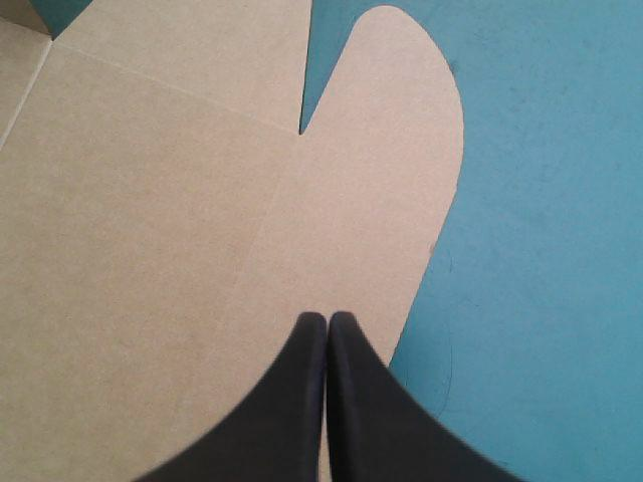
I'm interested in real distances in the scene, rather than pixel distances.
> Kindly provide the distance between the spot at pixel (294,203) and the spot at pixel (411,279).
8.2 centimeters
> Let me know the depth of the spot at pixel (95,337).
29.9 centimeters
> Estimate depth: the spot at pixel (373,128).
30.3 centimeters
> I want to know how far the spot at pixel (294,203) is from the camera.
30.0 centimeters
